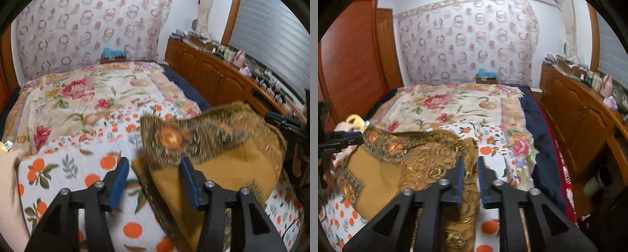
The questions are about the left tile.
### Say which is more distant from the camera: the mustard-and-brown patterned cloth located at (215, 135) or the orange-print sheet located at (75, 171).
In terms of distance to the camera, between the mustard-and-brown patterned cloth located at (215, 135) and the orange-print sheet located at (75, 171) the larger belongs to the mustard-and-brown patterned cloth.

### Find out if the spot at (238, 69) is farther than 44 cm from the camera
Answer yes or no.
Yes.

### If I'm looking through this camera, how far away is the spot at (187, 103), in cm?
The spot at (187, 103) sits 76.2 cm from the camera.

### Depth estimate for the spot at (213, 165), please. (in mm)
The range from the camera to the spot at (213, 165) is 139 mm.

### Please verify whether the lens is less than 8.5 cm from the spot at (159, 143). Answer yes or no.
No.

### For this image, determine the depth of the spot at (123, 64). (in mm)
The spot at (123, 64) sits 1040 mm from the camera.

